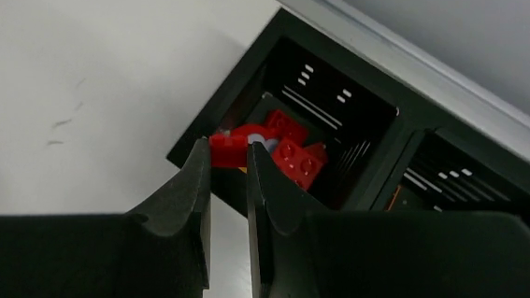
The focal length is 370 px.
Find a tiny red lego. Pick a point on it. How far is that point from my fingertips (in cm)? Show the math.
Where the fingertips would meet: pixel (230, 148), depth ≈ 14.9 cm
Tiny red lego: pixel (227, 149), depth ≈ 14.4 cm
Ahead = object depth - fingertip depth = 14.4 - 14.9 = -0.5 cm
Right of the fingertips ≈ -0.1 cm
Down from the fingertips ≈ -0.1 cm
Total distance = √(ahead² + right² + down²) = √((-0.5)² + (-0.1)² + (-0.1)²) = 0.5 cm
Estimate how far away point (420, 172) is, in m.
0.248
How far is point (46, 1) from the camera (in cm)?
35.5
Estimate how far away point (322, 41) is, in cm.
20.7
